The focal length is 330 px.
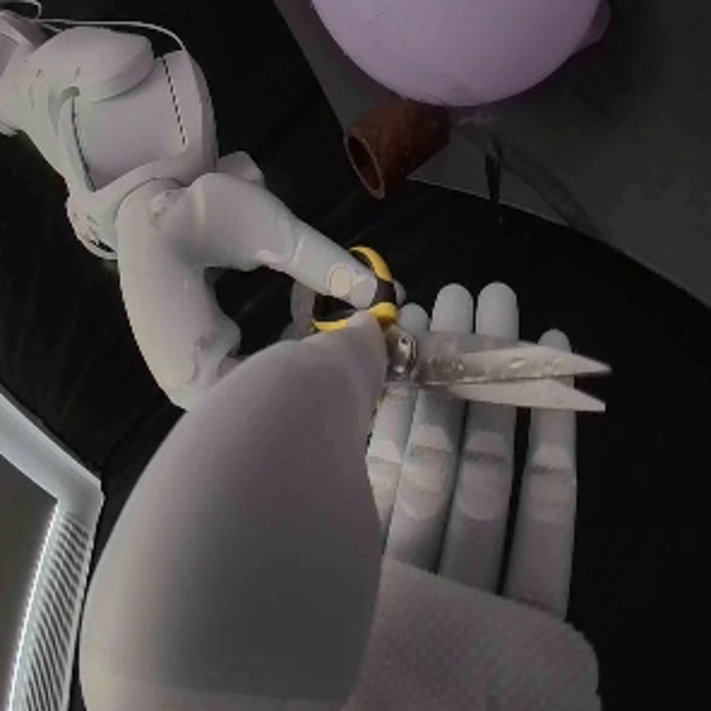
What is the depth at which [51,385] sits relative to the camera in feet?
3.320

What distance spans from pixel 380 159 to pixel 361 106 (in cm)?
23.3

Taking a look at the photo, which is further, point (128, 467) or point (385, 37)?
point (128, 467)

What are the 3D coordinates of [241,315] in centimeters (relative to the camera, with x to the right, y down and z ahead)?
(-43.9, -12.9, 120.6)

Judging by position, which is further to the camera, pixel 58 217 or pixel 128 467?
pixel 128 467

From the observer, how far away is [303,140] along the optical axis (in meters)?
1.091

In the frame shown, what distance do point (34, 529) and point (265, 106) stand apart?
157.3 centimetres

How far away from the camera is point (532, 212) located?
317 mm

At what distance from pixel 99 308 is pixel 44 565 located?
0.855 m

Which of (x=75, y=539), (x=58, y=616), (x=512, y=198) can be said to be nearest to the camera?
(x=512, y=198)

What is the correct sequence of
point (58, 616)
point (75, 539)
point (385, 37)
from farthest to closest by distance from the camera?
1. point (75, 539)
2. point (58, 616)
3. point (385, 37)

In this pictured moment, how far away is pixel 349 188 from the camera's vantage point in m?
1.224

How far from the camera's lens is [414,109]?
344 mm

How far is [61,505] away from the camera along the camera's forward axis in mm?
957

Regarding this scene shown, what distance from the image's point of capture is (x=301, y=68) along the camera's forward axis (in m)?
0.981

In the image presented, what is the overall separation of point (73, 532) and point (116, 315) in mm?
775

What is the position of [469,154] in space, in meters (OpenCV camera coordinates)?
(0.144, -0.200, 0.371)

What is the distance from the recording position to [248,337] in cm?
112.2

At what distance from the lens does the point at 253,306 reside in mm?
1200

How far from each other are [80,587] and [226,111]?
1552 mm

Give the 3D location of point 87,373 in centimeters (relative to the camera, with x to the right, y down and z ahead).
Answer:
(-111.4, 3.5, 106.6)

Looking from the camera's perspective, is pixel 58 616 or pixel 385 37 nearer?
pixel 385 37

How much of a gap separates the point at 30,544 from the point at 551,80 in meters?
1.666
